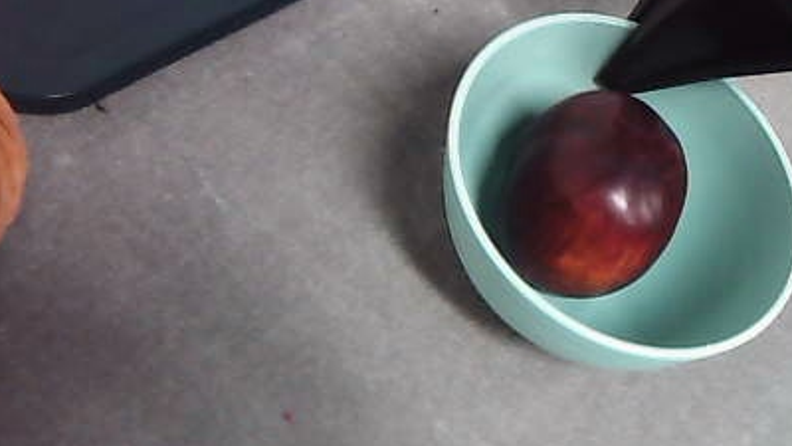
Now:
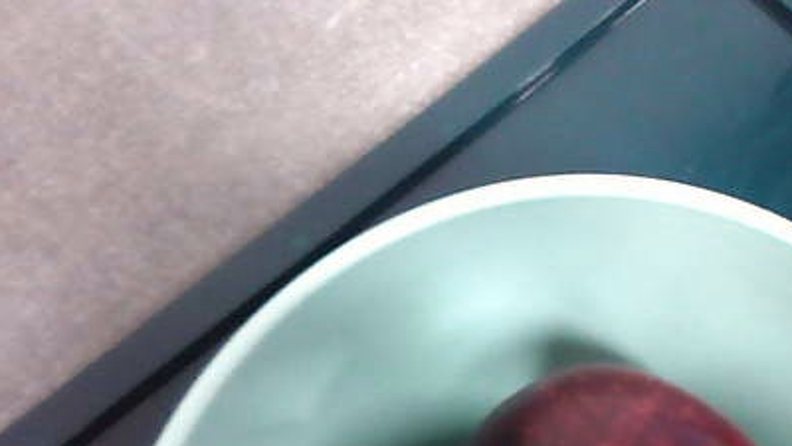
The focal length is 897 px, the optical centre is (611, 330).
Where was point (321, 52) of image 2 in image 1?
out of view
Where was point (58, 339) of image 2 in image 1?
out of view
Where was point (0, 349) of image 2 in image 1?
out of view
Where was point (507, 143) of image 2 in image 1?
out of view
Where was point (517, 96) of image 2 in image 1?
out of view
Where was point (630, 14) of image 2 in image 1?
out of view
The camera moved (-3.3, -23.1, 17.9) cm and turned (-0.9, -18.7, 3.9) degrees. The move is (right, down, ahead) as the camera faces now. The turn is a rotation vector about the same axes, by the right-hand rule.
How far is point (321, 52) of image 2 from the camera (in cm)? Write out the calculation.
In image 1: out of view, so can't triangulate
Depth by eye ~ 20.6 cm
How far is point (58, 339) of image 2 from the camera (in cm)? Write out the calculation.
In image 1: out of view, so can't triangulate
Depth by eye ~ 17.8 cm
